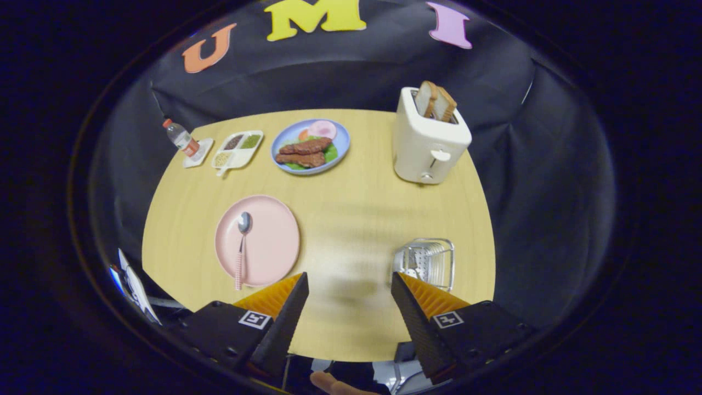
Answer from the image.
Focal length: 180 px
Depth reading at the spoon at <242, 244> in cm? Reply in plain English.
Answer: I'd estimate 30.1 cm.
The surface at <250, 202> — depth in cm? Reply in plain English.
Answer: Close to 33.8 cm.
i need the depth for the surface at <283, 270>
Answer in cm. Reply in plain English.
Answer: About 28.2 cm from the camera.
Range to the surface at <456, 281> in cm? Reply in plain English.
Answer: Roughly 27.8 cm from the viewpoint.
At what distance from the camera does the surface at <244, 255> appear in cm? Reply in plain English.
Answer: Depth: 29.5 cm.
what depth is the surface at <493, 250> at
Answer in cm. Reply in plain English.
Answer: Roughly 30.0 cm from the viewpoint.
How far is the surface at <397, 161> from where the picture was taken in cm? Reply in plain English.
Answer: Around 36.8 cm.
